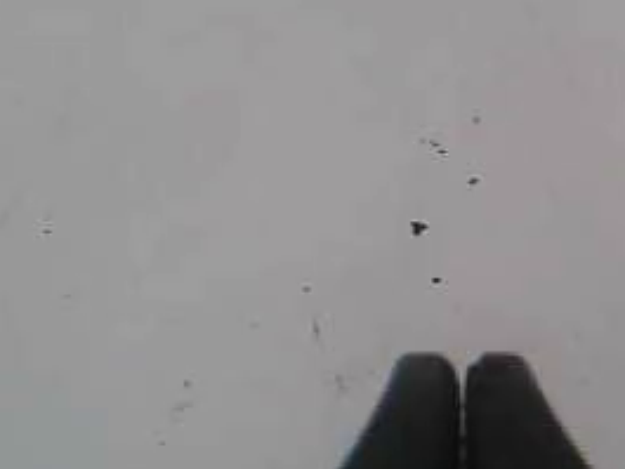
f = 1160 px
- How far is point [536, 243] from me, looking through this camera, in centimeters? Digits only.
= 28.4
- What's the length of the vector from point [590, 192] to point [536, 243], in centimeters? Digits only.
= 2.3
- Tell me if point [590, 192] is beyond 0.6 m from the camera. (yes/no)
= no
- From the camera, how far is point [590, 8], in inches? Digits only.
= 13.5
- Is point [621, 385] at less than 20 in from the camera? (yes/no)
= yes
